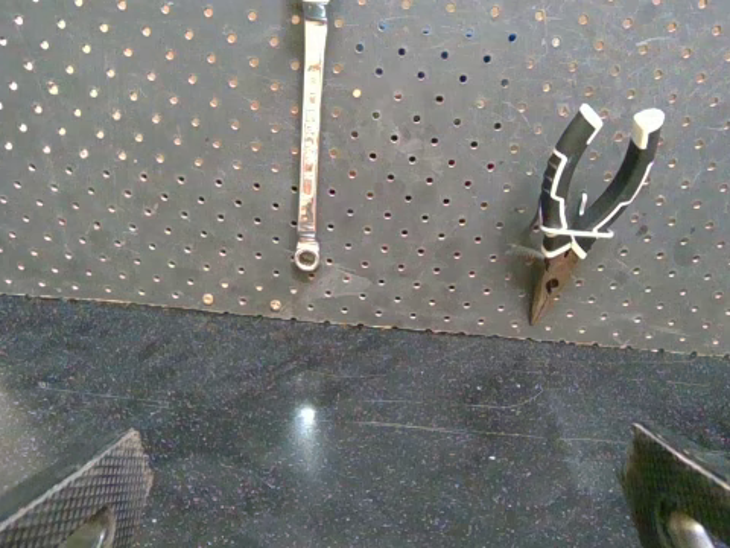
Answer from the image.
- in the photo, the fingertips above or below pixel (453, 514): above
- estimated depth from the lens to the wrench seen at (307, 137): 31.7 centimeters
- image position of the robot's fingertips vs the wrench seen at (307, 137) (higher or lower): lower
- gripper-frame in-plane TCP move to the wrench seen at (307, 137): left: 5.8 centimeters and up: 1.2 centimeters
